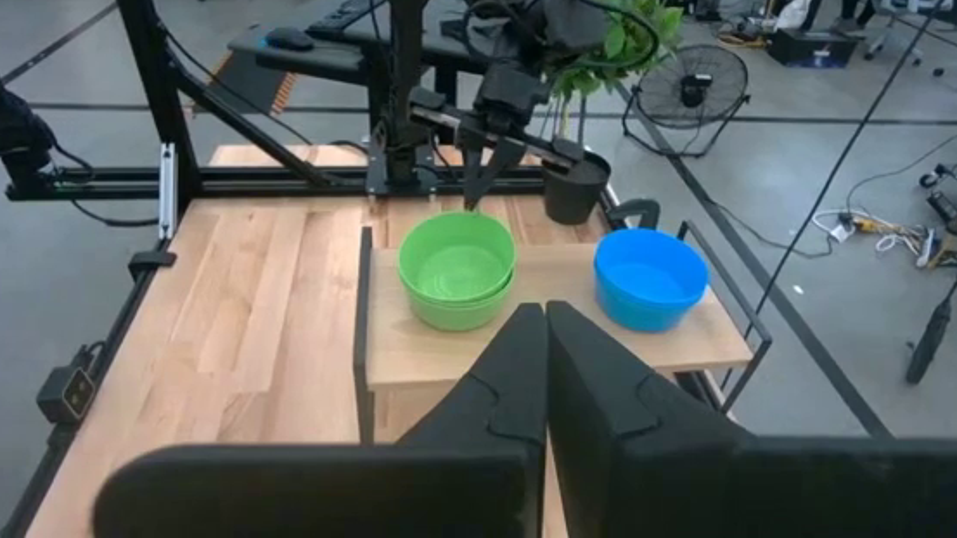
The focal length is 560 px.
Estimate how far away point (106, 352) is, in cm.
68.7
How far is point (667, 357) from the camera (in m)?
0.57
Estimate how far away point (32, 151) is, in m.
0.88
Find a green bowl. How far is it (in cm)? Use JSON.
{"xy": [457, 269], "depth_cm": 62.4}
